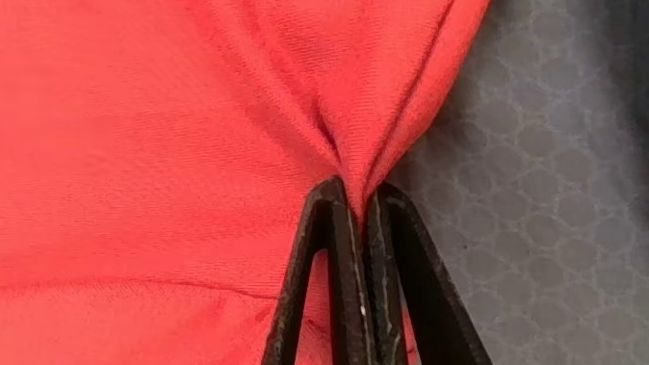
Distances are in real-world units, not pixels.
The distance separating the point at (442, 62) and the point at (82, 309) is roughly 4 inches.
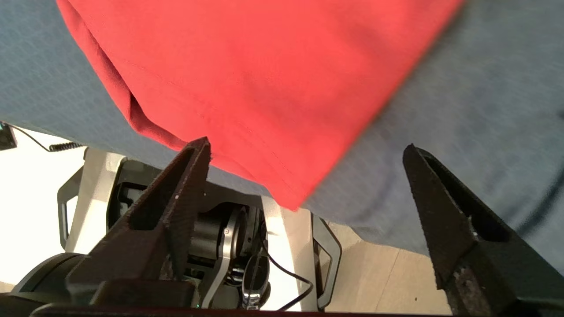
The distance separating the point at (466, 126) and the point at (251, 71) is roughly 4 inches.
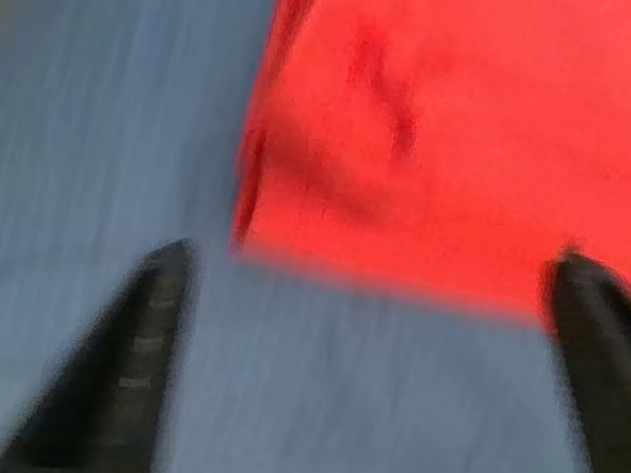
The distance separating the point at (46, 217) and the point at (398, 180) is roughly 4 inches.
